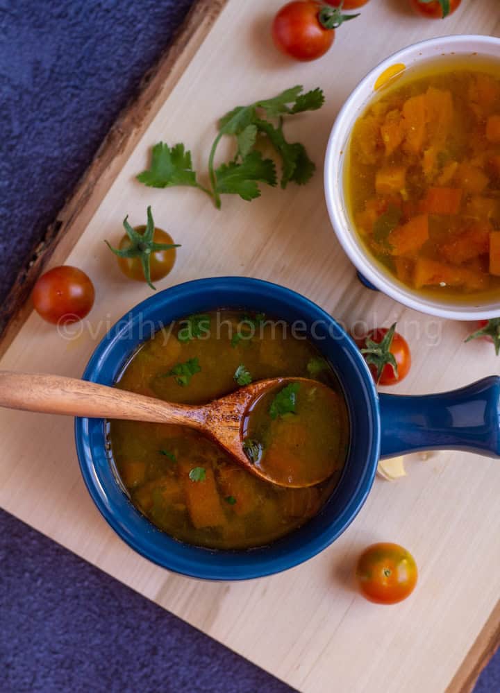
(1) How wide do my fingers need to spread to hold the blue glazed ceramic rim at (300, 537)?
Solution: ~11.3 centimeters
(2) To pick up the red cherry tomato at (63, 295), how wide is it across?
Solution: ~2.5 centimeters
(3) How far does the camera sit from the cilantro sprig at (246, 150)?
Solution: ~40.6 centimeters
(4) how long the carrot piece at (446, 275) is?
Solution: ~2.9 centimeters
